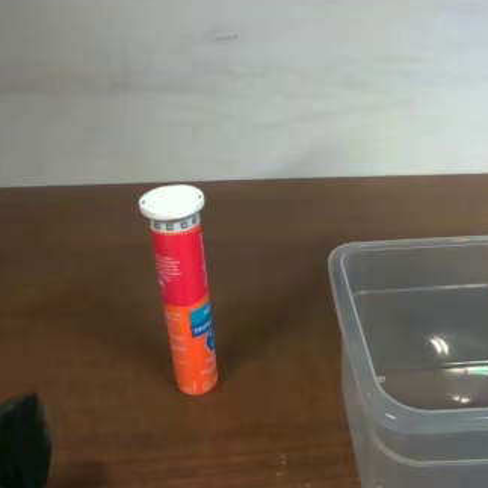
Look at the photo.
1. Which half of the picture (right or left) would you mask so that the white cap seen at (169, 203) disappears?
Left
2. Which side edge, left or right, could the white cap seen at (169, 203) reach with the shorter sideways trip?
Left
